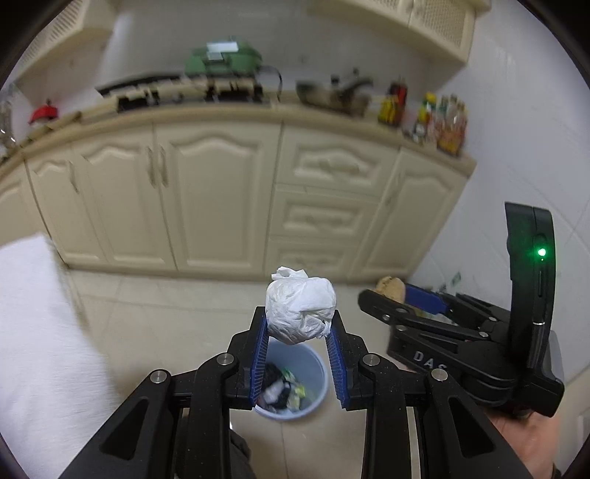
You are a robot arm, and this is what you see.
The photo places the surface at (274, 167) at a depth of 72.1 centimetres.
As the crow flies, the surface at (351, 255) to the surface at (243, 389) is 100.4 centimetres.
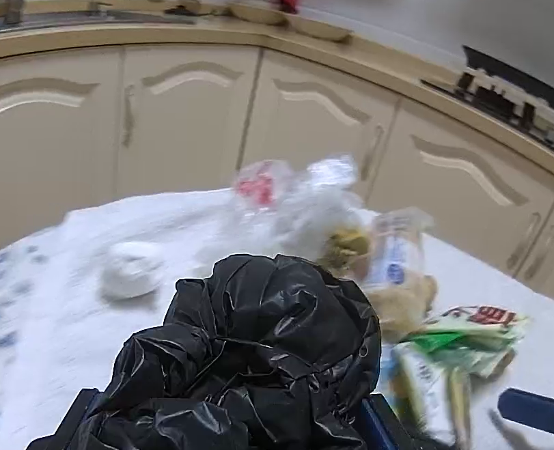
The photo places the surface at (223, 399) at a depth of 10.5 centimetres.
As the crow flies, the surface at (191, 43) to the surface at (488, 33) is 96.2 centimetres.
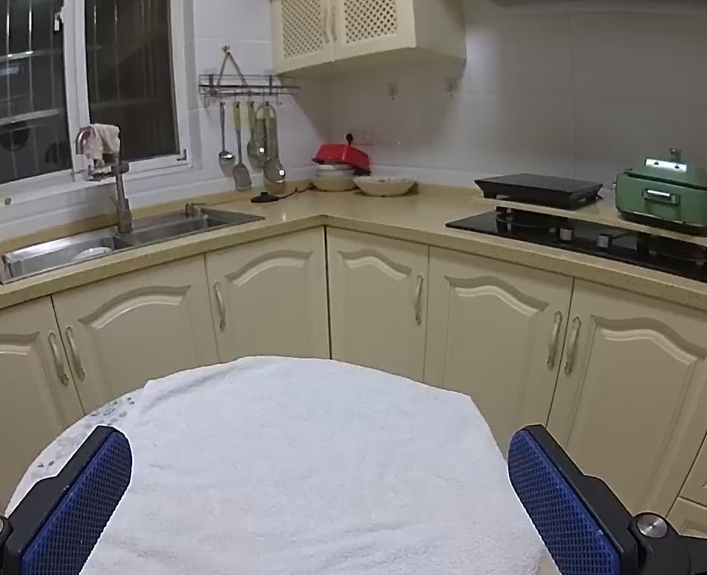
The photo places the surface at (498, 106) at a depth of 147.8 centimetres.
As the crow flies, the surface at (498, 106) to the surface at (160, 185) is 126.8 centimetres.
